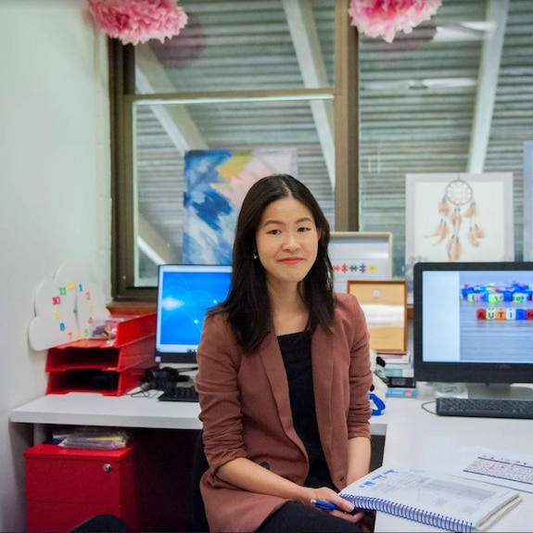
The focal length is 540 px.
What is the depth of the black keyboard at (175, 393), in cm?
193.5
